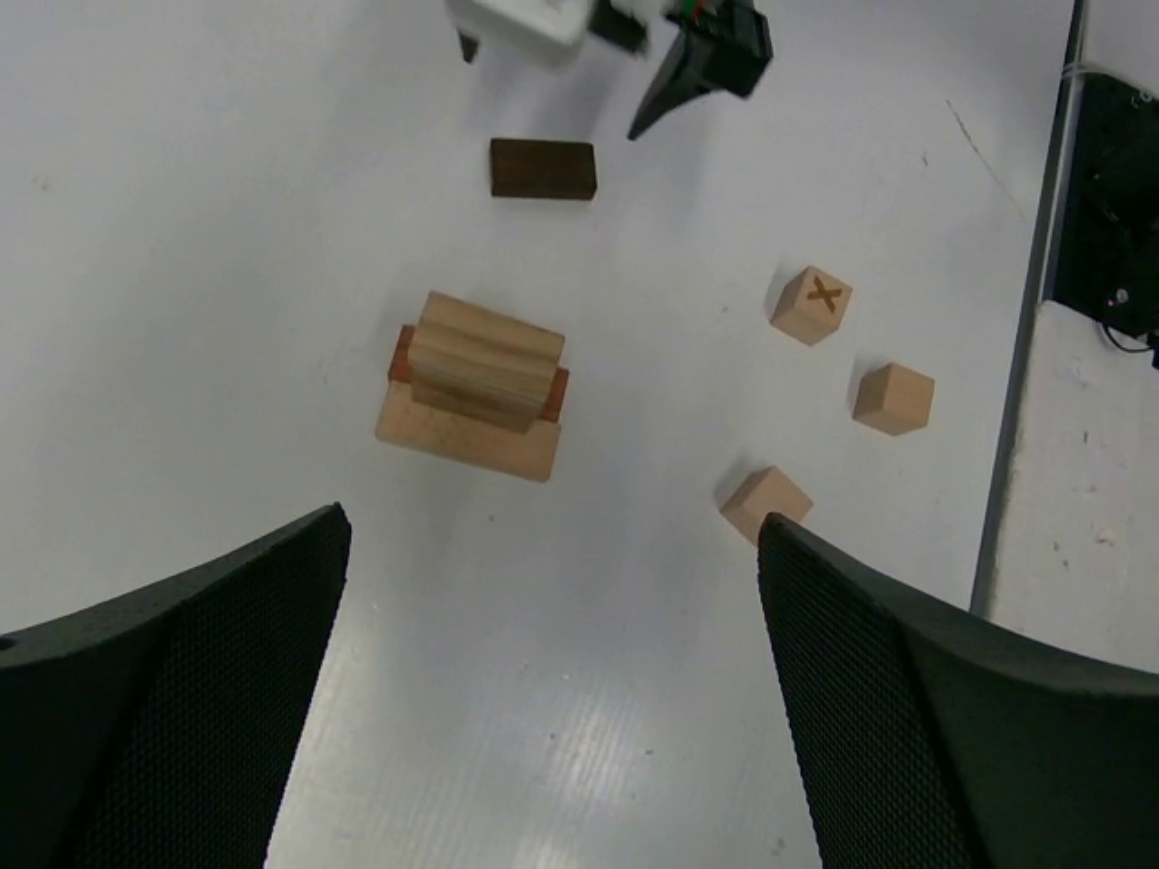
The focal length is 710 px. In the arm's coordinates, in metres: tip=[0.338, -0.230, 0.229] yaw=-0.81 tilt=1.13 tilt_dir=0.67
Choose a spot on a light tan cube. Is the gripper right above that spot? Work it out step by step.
Light tan cube: pixel (766, 493)
Going straight down, the gripper lands at: (488, 577)
Gap right in the picture ≈ 0.142 m
Gap up in the picture ≈ 0.045 m
Picture right, in the arm's axes = (cos(yaw), sin(yaw)) = (cos(-0.81), sin(-0.81)) = (0.689, -0.724)
Picture up, in the arm's axes = (-sin(yaw), cos(yaw)) = (0.724, 0.689)
Move = gap right * picture right + gap up * picture up = 0.142 * (0.689, -0.724) + 0.045 * (0.724, 0.689) = (0.130, -0.072) m
Goal = tip + move = (0.338, -0.230) + (0.130, -0.072) = (0.468, -0.302) m
Distance to move = sqrt(0.130^2 + (-0.072)^2) = 0.149 m
Lined up (within 0.02 m)? 0.149 >= 0.02, so no
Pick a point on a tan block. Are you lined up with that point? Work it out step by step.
Tan block: pixel (895, 397)
Going straight down, the gripper lands at: (488, 577)
Gap right in the picture ≈ 0.224 m
Gap up in the picture ≈ 0.103 m
Picture right, in the arm's axes = (cos(yaw), sin(yaw)) = (cos(-0.81), sin(-0.81)) = (0.689, -0.724)
Picture up, in the arm's axes = (-sin(yaw), cos(yaw)) = (0.724, 0.689)
Move = gap right * picture right + gap up * picture up = 0.224 * (0.689, -0.724) + 0.103 * (0.724, 0.689) = (0.229, -0.091) m
Goal = tip + move = (0.338, -0.230) + (0.229, -0.091) = (0.567, -0.321) m
Distance to move = sqrt(0.229^2 + (-0.091)^2) = 0.246 m
Lined up (within 0.02 m)? 0.246 >= 0.02, so no
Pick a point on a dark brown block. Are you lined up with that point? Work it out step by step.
Dark brown block: pixel (529, 171)
Going straight down, the gripper lands at: (488, 577)
Gap right in the picture ≈ 0.014 m
Gap up in the picture ≈ 0.223 m
Picture right, in the arm's axes = (cos(yaw), sin(yaw)) = (cos(-0.81), sin(-0.81)) = (0.689, -0.724)
Picture up, in the arm's axes = (-sin(yaw), cos(yaw)) = (0.724, 0.689)
Move = gap right * picture right + gap up * picture up = 0.014 * (0.689, -0.724) + 0.223 * (0.724, 0.689) = (0.171, 0.144) m
Goal = tip + move = (0.338, -0.230) + (0.171, 0.144) = (0.509, -0.086) m
Distance to move = sqrt(0.171^2 + 0.144^2) = 0.224 m
Lined up (within 0.02 m)? 0.224 >= 0.02, so no
